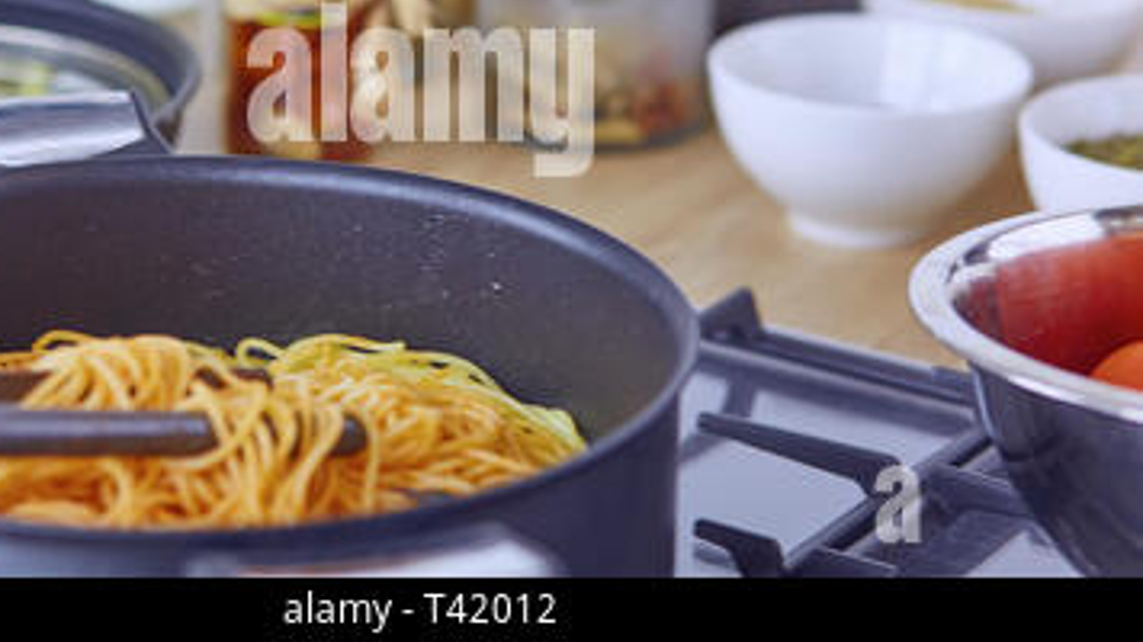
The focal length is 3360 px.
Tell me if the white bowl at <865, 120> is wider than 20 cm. no
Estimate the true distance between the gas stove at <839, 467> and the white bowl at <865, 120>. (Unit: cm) About 22.2 cm.
